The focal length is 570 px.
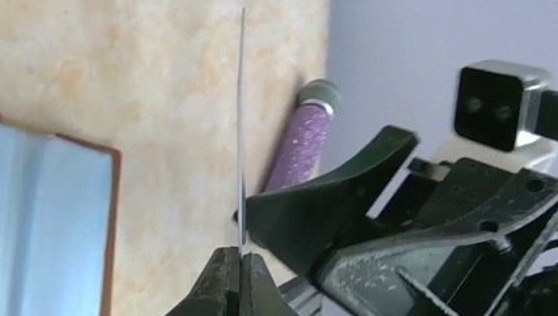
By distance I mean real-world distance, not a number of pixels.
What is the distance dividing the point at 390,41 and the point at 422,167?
0.556 m

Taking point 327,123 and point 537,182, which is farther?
point 327,123

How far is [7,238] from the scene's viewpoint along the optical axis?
23.4cm

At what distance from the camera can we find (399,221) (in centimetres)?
30.3

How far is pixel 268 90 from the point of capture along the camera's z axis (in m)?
0.586

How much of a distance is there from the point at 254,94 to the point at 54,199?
30.6 centimetres

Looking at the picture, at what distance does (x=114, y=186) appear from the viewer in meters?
0.314

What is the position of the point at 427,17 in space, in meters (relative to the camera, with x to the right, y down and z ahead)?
(0.207, -0.197, 0.825)

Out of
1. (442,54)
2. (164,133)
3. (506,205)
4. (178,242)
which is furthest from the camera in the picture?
(442,54)

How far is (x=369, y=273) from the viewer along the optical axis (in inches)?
8.39

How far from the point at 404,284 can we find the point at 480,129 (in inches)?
4.62

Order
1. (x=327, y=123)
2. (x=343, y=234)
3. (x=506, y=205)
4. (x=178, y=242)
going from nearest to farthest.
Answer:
(x=506, y=205) < (x=343, y=234) < (x=178, y=242) < (x=327, y=123)

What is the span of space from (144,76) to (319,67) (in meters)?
0.448

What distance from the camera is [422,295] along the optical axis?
0.773 feet

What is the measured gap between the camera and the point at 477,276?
0.824 ft

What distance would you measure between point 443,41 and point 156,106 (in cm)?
55.7

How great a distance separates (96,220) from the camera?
0.971 feet

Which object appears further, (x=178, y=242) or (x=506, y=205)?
(x=178, y=242)

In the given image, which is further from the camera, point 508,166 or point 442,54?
point 442,54

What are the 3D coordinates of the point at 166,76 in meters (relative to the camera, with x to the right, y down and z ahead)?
(-0.077, -0.055, 0.384)

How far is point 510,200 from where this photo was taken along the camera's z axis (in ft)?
0.828

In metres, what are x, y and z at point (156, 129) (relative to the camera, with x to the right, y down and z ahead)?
(-0.083, -0.019, 0.374)

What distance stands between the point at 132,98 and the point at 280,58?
0.296 m
